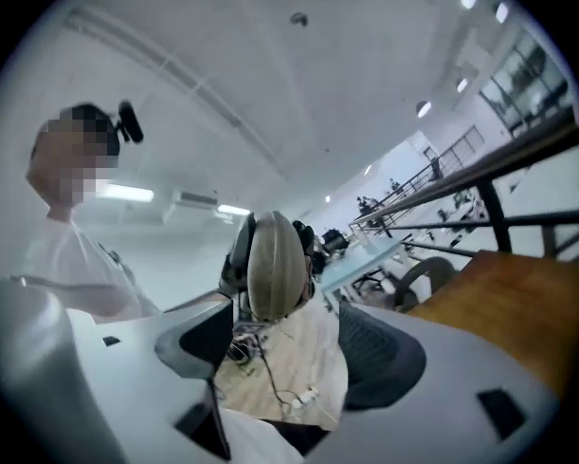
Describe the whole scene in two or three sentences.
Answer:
A tilted wide-angle view shows a bright indoor space with a white ceiling, strip lights and dark railings on the right. A person in a white top stands on the left, and a beige rounded object is in the middle, in front of the camera. White and black parts of the gripper fill the lower part of the view, with cables on the floor beyond.
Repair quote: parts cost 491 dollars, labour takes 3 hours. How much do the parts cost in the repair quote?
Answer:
491 dollars
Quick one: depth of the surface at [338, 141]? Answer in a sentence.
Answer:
The estimated depth of the surface at [338, 141] from the camera is 3.7 m.
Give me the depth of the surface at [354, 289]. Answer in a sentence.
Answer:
The surface at [354, 289] has a depth from the camera of 2.3 m.
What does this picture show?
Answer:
It shows a fisheye view from a gripper in a large white room, with a beige object in the middle, a person in white on the left and a railing on the right.
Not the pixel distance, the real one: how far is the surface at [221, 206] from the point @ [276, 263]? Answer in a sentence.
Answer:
Taking depth into account, the surface at [221, 206] and the point @ [276, 263] are 3.1 m apart.
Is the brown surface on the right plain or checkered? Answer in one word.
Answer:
Plain
